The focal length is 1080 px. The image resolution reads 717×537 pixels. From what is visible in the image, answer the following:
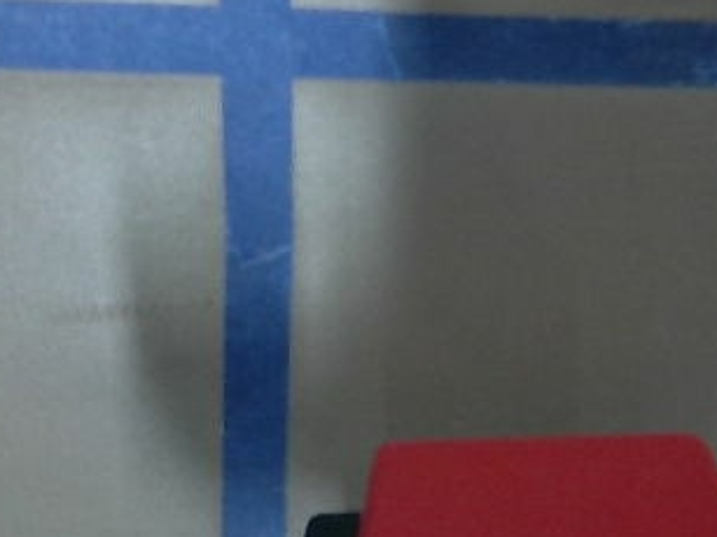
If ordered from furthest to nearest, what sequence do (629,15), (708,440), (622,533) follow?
1. (708,440)
2. (629,15)
3. (622,533)

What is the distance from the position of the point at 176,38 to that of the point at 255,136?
19mm

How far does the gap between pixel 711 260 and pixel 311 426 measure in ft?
0.239

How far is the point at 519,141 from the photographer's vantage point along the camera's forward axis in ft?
0.568

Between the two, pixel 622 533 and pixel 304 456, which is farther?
pixel 304 456

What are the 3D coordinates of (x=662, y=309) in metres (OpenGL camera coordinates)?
(0.051, -0.007, -0.181)

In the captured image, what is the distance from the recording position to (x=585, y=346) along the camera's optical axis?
0.600 feet

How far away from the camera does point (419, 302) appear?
7.12 inches

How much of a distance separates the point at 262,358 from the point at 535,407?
0.047m

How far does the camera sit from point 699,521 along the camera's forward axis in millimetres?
142

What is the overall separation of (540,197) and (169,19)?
65mm

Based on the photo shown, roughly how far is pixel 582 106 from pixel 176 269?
0.071 m

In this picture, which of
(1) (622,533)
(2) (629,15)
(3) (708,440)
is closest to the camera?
(1) (622,533)

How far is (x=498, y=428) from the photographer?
18.7 centimetres

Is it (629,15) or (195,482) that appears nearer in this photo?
(629,15)

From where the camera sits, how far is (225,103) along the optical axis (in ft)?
0.564

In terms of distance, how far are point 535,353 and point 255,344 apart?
4.7 centimetres

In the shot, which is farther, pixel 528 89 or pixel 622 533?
pixel 528 89

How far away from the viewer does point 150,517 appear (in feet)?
0.628

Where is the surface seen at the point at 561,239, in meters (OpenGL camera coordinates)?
(0.034, 0.005, -0.178)

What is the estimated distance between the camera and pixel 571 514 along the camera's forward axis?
0.147 meters

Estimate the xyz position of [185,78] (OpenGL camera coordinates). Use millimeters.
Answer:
(-27, 30, -171)

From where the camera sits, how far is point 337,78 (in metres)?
0.171
